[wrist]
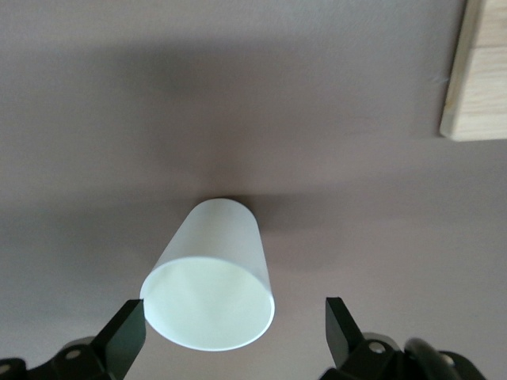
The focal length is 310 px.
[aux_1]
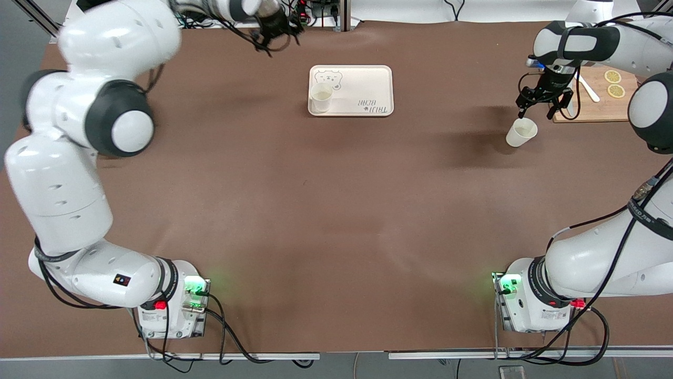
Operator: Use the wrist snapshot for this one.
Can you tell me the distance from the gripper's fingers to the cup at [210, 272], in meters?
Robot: Around 0.062 meters
